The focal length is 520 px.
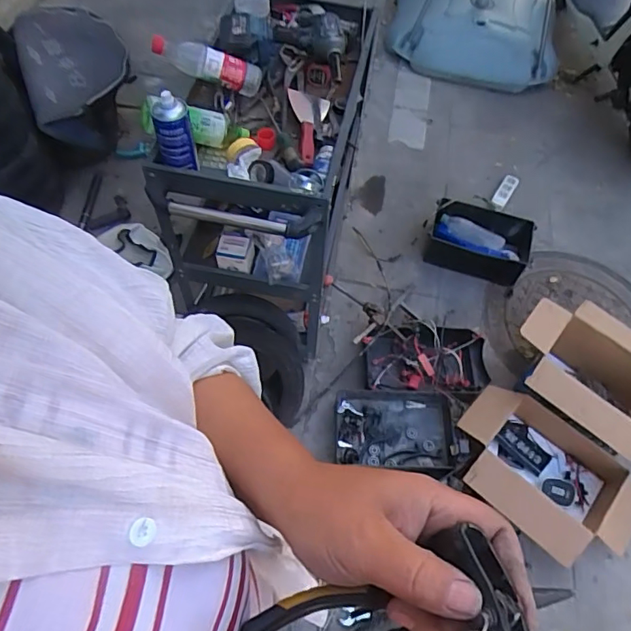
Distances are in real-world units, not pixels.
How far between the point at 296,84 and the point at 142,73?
1.320 m

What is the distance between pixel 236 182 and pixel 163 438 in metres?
0.770

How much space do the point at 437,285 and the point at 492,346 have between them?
0.945ft

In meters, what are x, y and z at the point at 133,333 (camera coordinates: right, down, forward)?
(-0.100, 0.010, 0.283)

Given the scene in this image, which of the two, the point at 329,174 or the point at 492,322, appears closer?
the point at 329,174

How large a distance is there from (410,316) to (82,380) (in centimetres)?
146.4

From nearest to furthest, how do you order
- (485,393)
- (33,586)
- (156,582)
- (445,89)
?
1. (33,586)
2. (156,582)
3. (485,393)
4. (445,89)

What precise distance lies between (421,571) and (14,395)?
0.190 metres

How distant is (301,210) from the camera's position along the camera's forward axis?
96.8 cm

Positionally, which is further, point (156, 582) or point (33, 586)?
point (156, 582)

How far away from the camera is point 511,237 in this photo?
1.784 meters

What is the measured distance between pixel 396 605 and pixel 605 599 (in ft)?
4.623

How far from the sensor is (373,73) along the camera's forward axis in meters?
2.336

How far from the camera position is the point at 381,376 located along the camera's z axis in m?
1.567

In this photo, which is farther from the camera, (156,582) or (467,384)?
(467,384)

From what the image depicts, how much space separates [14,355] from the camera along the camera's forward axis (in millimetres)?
222

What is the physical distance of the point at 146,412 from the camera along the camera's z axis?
262mm

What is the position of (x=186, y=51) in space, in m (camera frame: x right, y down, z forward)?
(-0.261, -0.535, 1.051)

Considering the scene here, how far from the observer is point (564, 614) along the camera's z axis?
4.294 feet

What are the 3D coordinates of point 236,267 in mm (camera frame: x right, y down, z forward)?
(-185, -113, 1208)

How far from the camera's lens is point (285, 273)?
3.988 feet

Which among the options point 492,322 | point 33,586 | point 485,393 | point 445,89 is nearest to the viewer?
point 33,586

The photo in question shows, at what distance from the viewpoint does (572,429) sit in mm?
1448
